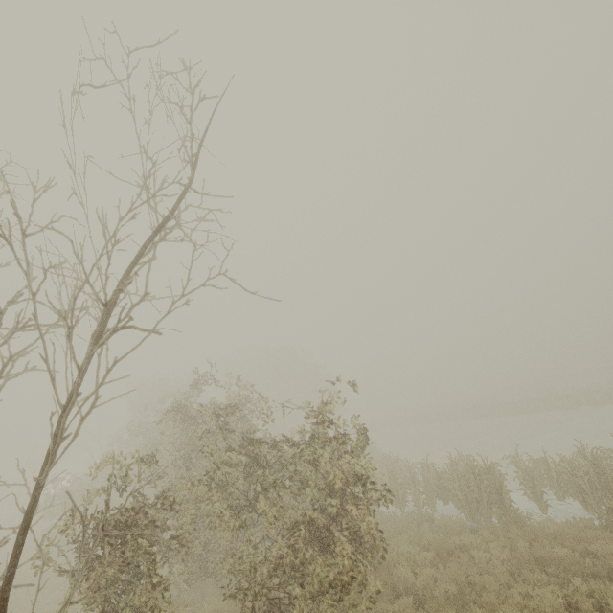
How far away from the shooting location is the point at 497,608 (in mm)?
6074

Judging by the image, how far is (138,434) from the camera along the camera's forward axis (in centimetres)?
1795

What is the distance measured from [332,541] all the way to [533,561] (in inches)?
207

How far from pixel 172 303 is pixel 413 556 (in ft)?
33.5

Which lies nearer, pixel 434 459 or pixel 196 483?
pixel 196 483

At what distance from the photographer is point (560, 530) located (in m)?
8.50

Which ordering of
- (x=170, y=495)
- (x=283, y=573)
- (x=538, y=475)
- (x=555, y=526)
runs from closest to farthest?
(x=283, y=573) < (x=170, y=495) < (x=555, y=526) < (x=538, y=475)

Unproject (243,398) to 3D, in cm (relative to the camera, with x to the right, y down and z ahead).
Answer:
(-238, 351, 1164)

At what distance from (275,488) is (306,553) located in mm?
1343

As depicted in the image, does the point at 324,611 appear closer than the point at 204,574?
Yes

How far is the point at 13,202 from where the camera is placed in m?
3.08

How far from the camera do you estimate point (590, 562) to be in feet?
21.9

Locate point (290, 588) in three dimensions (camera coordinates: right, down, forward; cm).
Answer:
(-28, 498, 541)

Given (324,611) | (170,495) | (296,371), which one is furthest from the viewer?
(296,371)

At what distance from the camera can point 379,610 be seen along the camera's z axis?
6.94 metres

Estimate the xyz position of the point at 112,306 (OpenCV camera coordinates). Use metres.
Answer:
(-2.21, 0.01, 3.49)

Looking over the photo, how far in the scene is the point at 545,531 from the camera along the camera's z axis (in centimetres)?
839

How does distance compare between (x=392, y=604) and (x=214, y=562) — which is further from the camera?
(x=214, y=562)

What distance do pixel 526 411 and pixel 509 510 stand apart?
1215 inches

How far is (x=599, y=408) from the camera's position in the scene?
1153 inches
